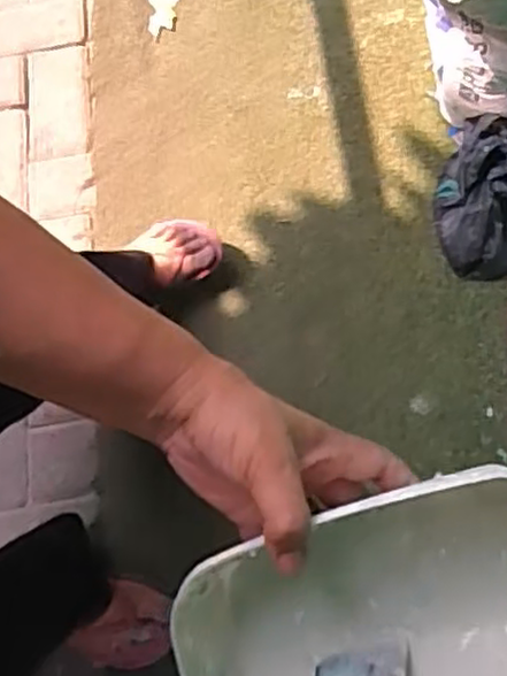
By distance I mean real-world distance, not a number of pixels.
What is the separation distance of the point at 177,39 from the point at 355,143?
1.246 feet

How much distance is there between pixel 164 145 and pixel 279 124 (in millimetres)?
200

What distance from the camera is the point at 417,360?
117.1 centimetres

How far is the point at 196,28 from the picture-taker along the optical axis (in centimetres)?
131.9

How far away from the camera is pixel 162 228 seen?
3.813 feet

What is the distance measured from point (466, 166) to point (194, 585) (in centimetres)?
85.0

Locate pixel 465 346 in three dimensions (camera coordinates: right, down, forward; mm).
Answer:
(318, 11, 1159)

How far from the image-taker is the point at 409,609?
1.498 feet

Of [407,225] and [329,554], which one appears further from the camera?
[407,225]

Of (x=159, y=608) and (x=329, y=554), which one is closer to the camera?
(x=329, y=554)

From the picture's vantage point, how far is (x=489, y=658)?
0.443 meters

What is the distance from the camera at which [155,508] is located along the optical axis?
1178mm

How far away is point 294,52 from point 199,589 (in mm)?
1056

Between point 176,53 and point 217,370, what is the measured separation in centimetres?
104.9

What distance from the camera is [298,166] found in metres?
1.240

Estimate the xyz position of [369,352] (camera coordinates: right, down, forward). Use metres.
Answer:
(0.178, 0.018, 1.187)

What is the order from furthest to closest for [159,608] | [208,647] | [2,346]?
[159,608] > [208,647] > [2,346]

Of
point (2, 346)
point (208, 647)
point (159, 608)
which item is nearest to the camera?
point (2, 346)

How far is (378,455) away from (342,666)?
10.7 centimetres

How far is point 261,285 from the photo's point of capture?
1213 mm

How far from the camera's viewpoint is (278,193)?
1235mm

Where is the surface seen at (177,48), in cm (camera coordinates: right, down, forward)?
(-13.7, -51.1, 132.0)
